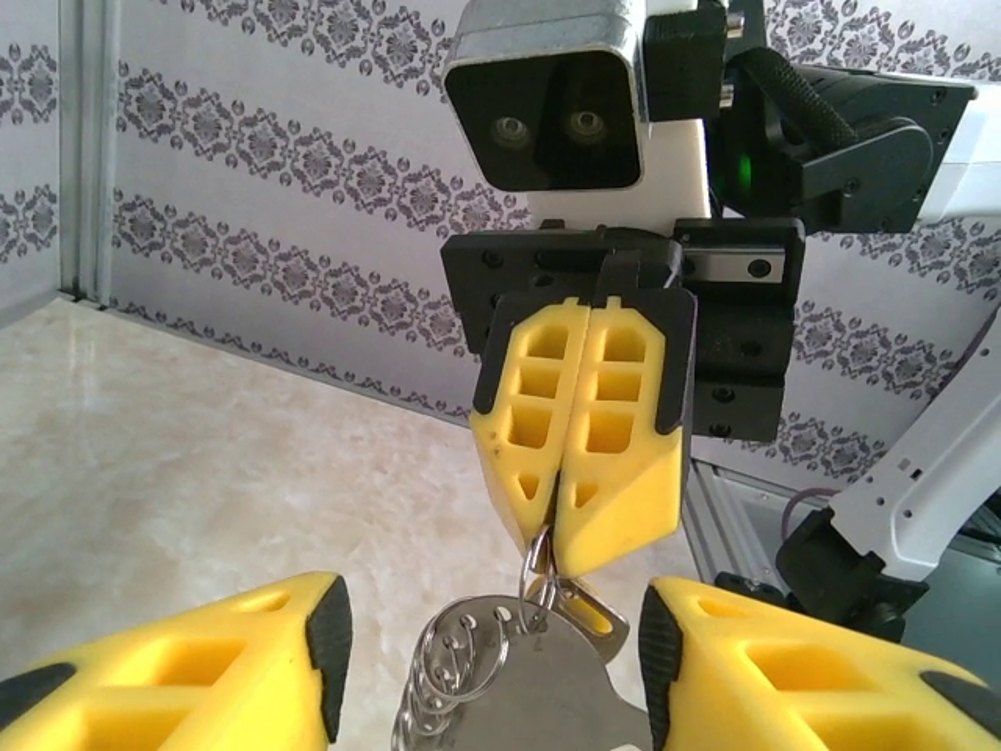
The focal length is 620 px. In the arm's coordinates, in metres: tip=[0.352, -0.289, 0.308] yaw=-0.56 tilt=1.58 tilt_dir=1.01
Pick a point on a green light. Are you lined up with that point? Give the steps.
Green light: pixel (745, 160)
Where the gripper would land if lowered vertically: below the image
Offset right in the image ≈ 0.081 m
Offset up in the image ≈ 0.187 m
Image right, in the arm's axes = (cos(yaw), sin(yaw)) = (cos(-0.56), sin(-0.56)) = (0.847, -0.531)
Image up, in the arm's axes = (-sin(yaw), cos(yaw)) = (0.531, 0.847)
Move = offset right × image right + offset up × image up = 0.081 × (0.847, -0.531) + 0.187 × (0.531, 0.847) = (0.168, 0.115) m
New position = tip + move = (0.352, -0.289) + (0.168, 0.115) = (0.520, -0.174) m
Distance to move = √(0.168² + 0.115²) = 0.204 m
Lined up (within 0.02 m)? 0.204 ≥ 0.02, so no
